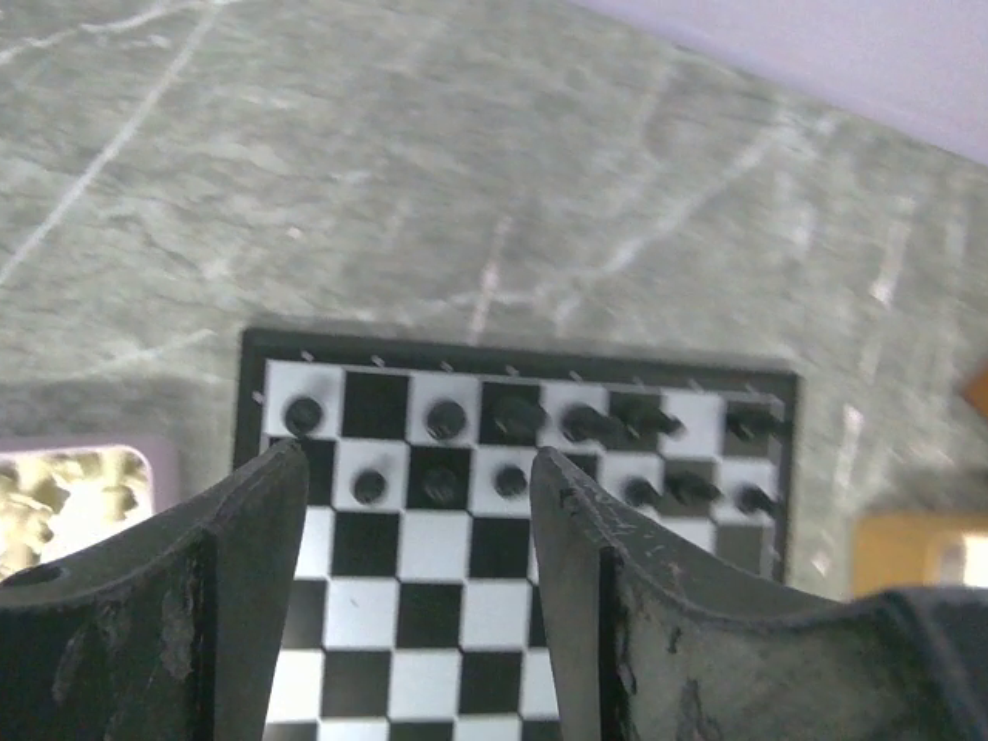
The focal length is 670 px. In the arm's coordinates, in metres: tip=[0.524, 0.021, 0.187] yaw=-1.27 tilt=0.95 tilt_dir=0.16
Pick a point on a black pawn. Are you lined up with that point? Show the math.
Black pawn: at (303, 416)
Going straight down, the gripper lands at: (363, 428)
Error right in the image ≈ -0.027 m
Error up in the image ≈ 0.005 m
Image right, in the arm's axes = (cos(yaw), sin(yaw)) = (cos(-1.27), sin(-1.27)) = (0.296, -0.955)
Image up, in the arm's axes = (-sin(yaw), cos(yaw)) = (0.955, 0.296)
Move = error right × image right + error up × image up = -0.027 × (0.296, -0.955) + 0.005 × (0.955, 0.296) = (-0.003, 0.027) m
Target = tip + move = (0.524, 0.021) + (-0.003, 0.027) = (0.521, 0.048) m
Distance to move = √((-0.003)² + 0.027²) = 0.027 m
Lined up (within 0.02 m)? 0.027 ≥ 0.02, so no
